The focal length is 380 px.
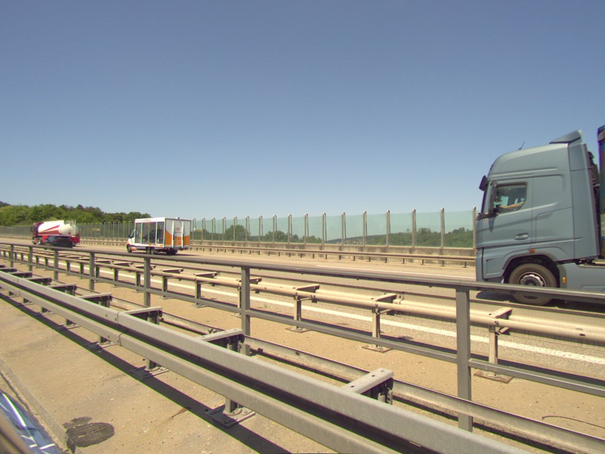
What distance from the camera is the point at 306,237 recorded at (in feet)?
104

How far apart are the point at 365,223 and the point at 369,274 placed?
10.5m

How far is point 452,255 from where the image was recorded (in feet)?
75.6

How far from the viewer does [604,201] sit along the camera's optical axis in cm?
801

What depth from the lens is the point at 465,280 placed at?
1531 centimetres

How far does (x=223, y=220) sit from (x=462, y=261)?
25678mm

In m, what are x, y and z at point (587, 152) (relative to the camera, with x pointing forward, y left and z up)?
(8.34, -6.46, 1.64)

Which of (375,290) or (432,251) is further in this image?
(432,251)

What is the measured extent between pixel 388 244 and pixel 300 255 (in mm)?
8568

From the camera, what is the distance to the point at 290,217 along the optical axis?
3326 centimetres

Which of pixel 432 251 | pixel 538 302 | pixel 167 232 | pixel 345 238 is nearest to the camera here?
pixel 538 302

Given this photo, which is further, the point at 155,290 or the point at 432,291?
the point at 432,291

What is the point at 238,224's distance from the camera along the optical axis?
38786mm

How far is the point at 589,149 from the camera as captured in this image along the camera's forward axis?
813 cm

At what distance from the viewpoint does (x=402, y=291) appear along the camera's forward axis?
11296mm

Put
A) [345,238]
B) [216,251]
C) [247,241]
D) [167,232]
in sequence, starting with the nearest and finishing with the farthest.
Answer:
[345,238]
[167,232]
[247,241]
[216,251]

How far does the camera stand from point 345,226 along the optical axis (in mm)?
29078

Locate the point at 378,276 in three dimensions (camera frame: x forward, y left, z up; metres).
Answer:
(16.29, -3.30, -2.10)

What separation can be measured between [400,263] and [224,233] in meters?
21.2

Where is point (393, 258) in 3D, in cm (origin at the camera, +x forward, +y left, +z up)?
(2451, -594, -204)

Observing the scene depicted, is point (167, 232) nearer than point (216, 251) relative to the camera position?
Yes

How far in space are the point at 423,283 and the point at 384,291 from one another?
3397mm

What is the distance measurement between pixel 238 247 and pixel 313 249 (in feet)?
33.3
